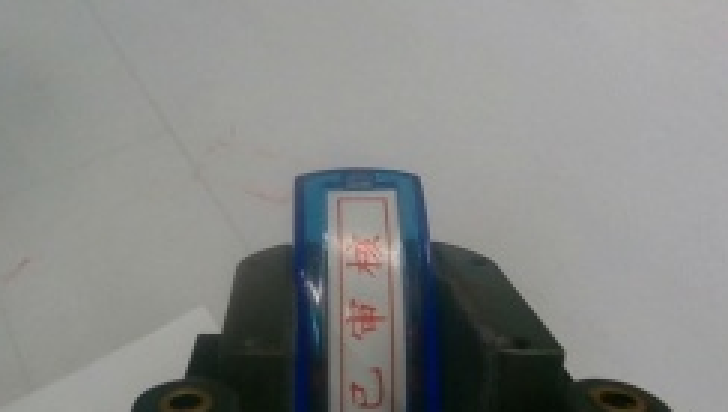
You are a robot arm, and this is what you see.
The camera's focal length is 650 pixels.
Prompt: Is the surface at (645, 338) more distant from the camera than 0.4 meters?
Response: no

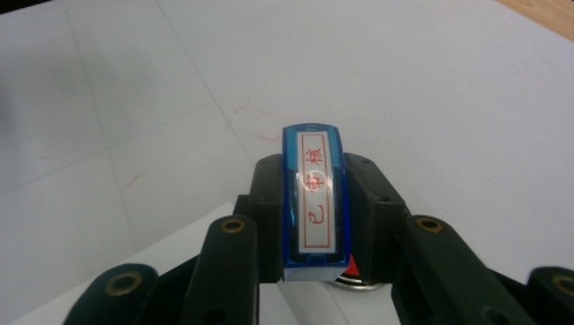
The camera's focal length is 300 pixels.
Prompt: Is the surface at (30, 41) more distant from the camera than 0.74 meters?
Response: no

